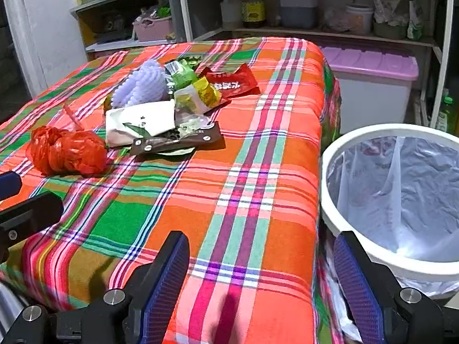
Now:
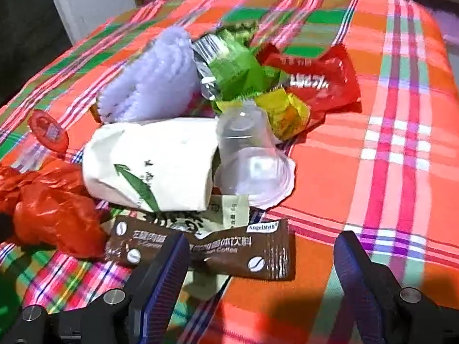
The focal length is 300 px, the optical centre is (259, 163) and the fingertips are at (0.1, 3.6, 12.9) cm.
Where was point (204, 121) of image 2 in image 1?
[168, 101]
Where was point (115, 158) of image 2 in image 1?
[123, 120]
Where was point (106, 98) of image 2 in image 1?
[118, 92]
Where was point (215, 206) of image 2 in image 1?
[175, 131]
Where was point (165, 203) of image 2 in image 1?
[152, 132]
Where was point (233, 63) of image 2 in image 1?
[184, 76]
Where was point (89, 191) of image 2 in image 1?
[105, 141]
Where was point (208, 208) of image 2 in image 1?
[173, 134]
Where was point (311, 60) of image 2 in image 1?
[230, 73]
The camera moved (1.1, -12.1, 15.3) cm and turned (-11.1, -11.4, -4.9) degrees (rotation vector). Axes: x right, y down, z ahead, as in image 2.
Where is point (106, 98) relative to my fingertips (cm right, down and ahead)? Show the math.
Same point in image 1: (118, 92)
Lens distortion: noticeable, but triangulation still works here
Corrected for the turn = (118, 92) rotated by (11.1, 11.4, 4.9) degrees = (187, 25)
Shift in x = 187 - 106 = 81 px
Pixels from centre = 187 - 259 = -72 px
Depth = (focal length × move right - pixels from centre × move ahead) / shift = (300 × 1.1 - (-72) × 15.3) / 81 = (330 - (-1101.6)) / 81 = 1431.6 / 81 = 17.7 cm
Right of the camera ≈ -10.2 cm
Down from the camera ≈ -4.3 cm
Offset = (right, down, depth) - fingertips = (-10.2, -4.3, 17.7) - (0.1, 3.6, 12.9) = (-10.3, -7.9, 4.8) cm
Between the fingers? no
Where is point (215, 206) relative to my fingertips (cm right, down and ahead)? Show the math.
Same point in image 1: (175, 131)
Lens distortion: small
Corrected for the turn = (175, 131) rotated by (11.1, 11.4, 4.9) degrees = (240, 68)
Shift in y = 68 - 206 = -138 px
Pixels from centre = 68 - 163 = -95 px
Depth = (focal length × move down - pixels from centre × move ahead) / shift = (300 × (-12.1) - (-95) × 15.3) / (-138) = (-3630 - (-1453.5)) / (-138) = -2176.5 / (-138) = 15.8 cm
Right of the camera = (x - centre x) × depth / focal length = (215 - 259) × 15.8 / 300 = -2.3 cm
Down from the camera = (y - centre y) × depth / focal length = (206 - 163) × 15.8 / 300 = 2.3 cm
Offset = (right, down, depth) - fingertips = (-2.3, 2.3, 15.8) - (0.1, 3.6, 12.9) = (-2.4, -1.3, 2.9) cm
Between the fingers? no
